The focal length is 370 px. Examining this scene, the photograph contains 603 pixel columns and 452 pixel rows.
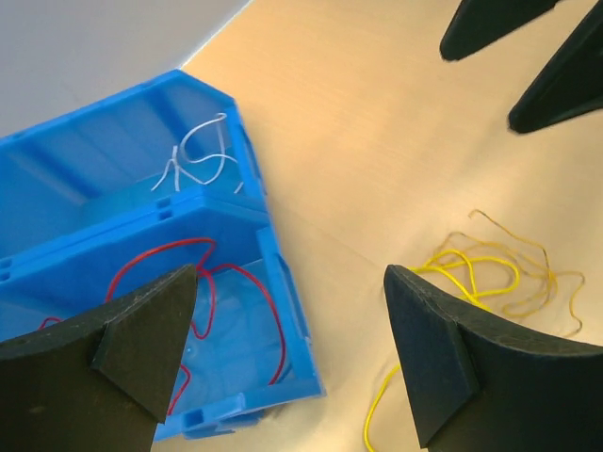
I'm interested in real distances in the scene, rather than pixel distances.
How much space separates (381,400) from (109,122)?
1.157ft

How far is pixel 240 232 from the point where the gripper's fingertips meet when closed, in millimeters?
167

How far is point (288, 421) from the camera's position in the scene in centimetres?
29.6

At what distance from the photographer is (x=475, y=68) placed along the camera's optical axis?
41.3 centimetres

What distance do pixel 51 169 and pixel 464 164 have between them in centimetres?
42.4

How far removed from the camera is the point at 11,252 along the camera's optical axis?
31.8cm

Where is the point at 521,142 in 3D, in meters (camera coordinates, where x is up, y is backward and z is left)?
(0.088, -0.362, -0.215)

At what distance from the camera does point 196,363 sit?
0.327m

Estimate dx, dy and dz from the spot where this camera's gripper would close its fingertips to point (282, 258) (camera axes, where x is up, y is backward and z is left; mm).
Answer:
(-6, -155, 12)

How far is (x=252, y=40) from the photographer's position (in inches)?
20.13

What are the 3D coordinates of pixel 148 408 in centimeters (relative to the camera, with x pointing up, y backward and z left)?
(-5.1, -10.6, 4.5)

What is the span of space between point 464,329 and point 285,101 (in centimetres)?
41.2

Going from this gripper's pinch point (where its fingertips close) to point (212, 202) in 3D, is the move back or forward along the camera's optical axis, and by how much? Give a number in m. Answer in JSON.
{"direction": "forward", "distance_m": 0.126}

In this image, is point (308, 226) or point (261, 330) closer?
point (261, 330)

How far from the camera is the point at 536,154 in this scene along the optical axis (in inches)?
13.91

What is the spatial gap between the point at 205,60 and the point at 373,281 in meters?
0.391

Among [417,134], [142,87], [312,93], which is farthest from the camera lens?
[312,93]

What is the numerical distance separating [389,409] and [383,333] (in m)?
0.058

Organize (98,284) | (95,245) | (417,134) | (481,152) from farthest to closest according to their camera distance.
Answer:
(417,134), (481,152), (98,284), (95,245)

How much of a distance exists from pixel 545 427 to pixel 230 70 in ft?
1.705

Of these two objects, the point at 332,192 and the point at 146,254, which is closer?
the point at 146,254

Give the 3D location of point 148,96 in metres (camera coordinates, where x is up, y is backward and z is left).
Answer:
(0.127, -0.344, 0.147)

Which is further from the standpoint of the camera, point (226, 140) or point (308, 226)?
point (226, 140)

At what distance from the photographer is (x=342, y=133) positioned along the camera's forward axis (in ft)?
1.347

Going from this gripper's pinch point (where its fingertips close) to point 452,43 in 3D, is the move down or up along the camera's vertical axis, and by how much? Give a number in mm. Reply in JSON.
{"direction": "up", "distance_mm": 119}

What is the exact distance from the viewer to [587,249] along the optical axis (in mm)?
307

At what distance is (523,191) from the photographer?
1.116 ft
